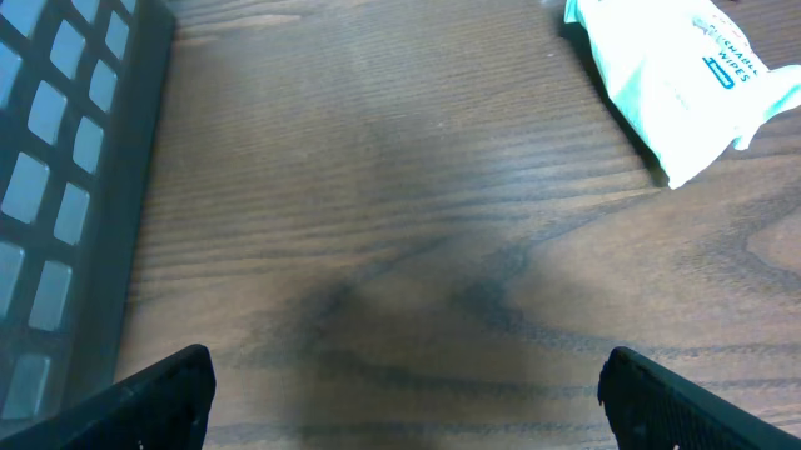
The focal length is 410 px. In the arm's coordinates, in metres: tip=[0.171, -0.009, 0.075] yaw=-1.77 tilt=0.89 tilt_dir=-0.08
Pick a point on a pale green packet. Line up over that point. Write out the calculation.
Pale green packet: at (696, 93)
Where the gripper would land: (428, 386)
Error right in the image ~ 0.126 m
Error up in the image ~ 0.124 m
Image right, in the arm's axes = (cos(yaw), sin(yaw)) = (cos(-1.77), sin(-1.77)) = (-0.198, -0.980)
Image up, in the arm's axes = (-sin(yaw), cos(yaw)) = (0.980, -0.198)
Move = error right * image right + error up * image up = 0.126 * (-0.198, -0.980) + 0.124 * (0.980, -0.198) = (0.097, -0.148) m
Target = tip + move = (0.171, -0.009) + (0.097, -0.148) = (0.268, -0.157) m
Distance to move = sqrt(0.097**2 + (-0.148)**2) = 0.177 m
Lined up already (within 0.02 m)? 0.177 >= 0.02, so no
